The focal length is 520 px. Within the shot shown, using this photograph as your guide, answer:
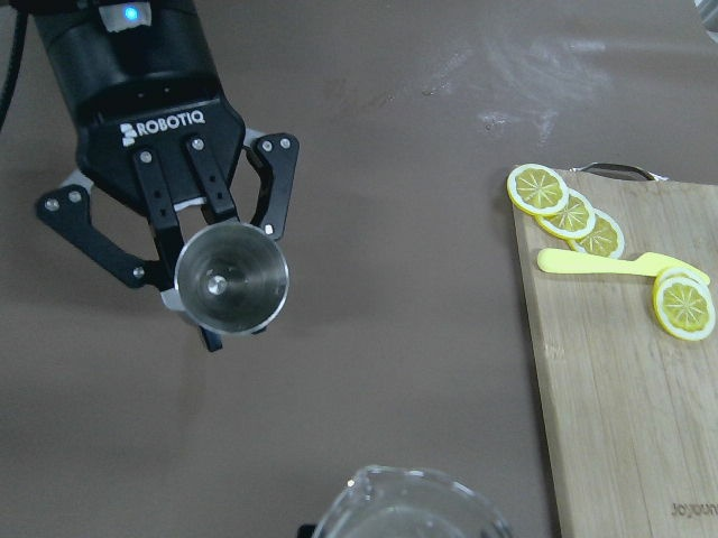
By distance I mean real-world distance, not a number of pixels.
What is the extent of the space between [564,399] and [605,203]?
0.203 metres

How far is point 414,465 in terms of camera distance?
0.388 m

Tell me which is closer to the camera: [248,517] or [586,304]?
[248,517]

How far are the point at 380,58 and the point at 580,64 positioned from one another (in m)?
0.241

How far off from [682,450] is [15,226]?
0.558 meters

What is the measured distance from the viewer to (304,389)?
15.62 inches

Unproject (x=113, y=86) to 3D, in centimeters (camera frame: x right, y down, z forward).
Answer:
(-11.4, -8.4, 24.0)

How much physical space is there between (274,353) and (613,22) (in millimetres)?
588

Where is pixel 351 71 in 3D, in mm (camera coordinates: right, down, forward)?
(-9, -204, 538)

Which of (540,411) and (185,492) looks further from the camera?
(540,411)

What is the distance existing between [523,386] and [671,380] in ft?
0.416

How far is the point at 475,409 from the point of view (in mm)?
414

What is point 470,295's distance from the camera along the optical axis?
0.455m

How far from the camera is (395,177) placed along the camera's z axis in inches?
19.39

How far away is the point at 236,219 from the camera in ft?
0.868

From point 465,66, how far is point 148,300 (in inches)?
16.07

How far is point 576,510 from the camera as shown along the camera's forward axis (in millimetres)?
379

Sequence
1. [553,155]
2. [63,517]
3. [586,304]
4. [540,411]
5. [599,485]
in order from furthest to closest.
[553,155] → [586,304] → [540,411] → [599,485] → [63,517]

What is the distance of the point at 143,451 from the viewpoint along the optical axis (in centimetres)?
36.0

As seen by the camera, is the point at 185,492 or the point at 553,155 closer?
the point at 185,492

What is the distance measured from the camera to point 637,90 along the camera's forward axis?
23.72 inches

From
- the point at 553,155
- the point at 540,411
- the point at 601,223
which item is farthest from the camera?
the point at 553,155

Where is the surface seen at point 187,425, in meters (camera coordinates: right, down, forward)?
(-0.124, 0.114, 0.372)
